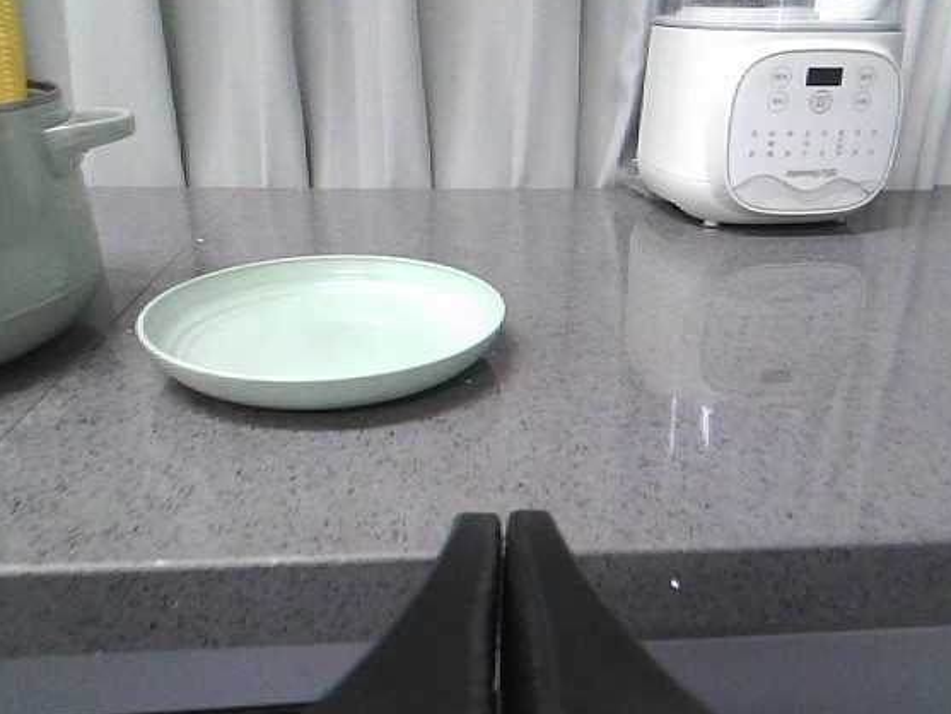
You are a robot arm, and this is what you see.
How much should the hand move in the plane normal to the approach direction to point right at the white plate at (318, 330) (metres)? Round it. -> left by 0.10, down by 0.09
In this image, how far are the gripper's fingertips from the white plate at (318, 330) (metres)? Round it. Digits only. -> 0.39
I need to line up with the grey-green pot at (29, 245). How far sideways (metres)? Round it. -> left by 0.23
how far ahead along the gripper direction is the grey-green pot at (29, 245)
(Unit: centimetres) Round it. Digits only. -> 32
